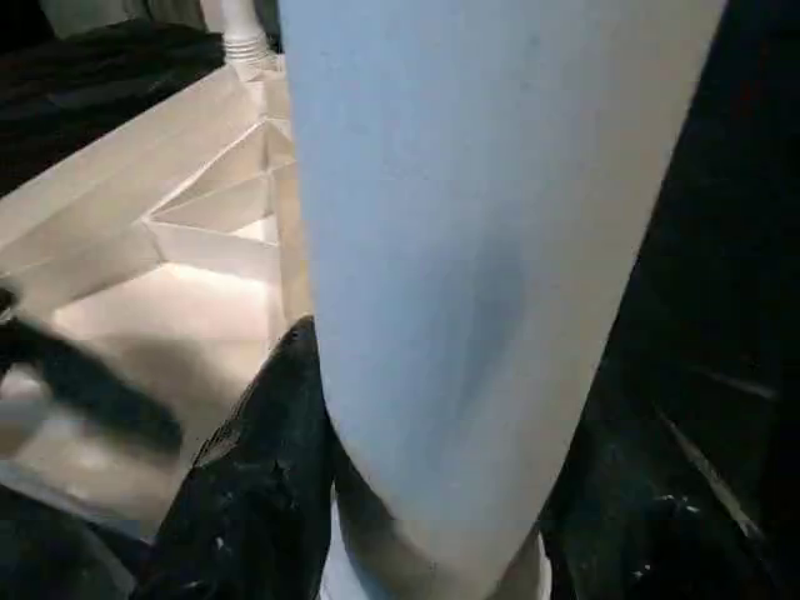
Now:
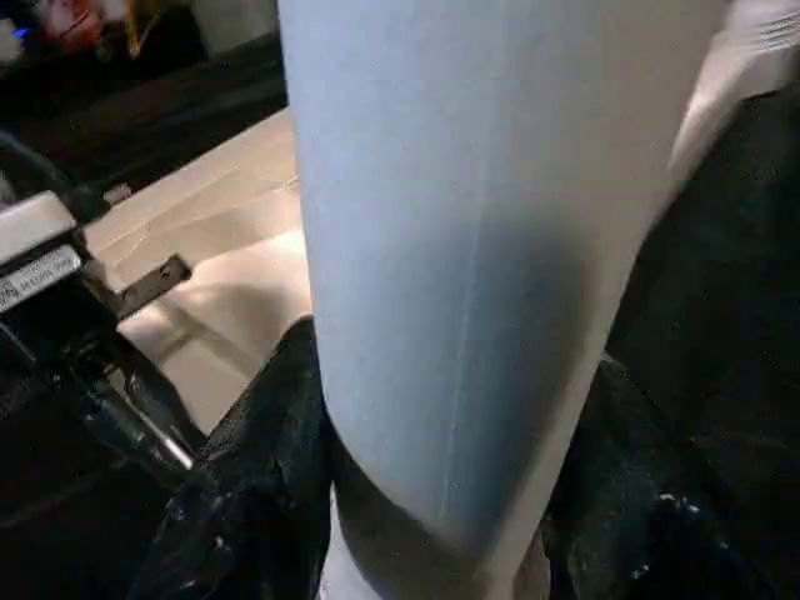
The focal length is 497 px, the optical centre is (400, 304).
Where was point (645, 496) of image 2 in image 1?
on the gripper
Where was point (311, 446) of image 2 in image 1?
on the gripper
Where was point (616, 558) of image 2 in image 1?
on the gripper
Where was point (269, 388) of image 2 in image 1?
on the gripper
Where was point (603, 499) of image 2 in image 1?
on the gripper
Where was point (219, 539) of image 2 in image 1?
on the gripper
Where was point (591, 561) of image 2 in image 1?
on the gripper
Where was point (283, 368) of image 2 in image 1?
on the gripper
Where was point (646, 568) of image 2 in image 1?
on the gripper
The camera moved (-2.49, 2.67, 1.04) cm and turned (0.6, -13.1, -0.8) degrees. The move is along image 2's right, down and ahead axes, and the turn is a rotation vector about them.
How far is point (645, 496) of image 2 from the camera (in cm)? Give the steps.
Same point in image 1: it moves with the camera, so can't triangulate
Depth ≈ 5.8 cm
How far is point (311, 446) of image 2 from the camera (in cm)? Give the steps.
Same point in image 1: it moves with the camera, so can't triangulate
Depth ≈ 6.4 cm
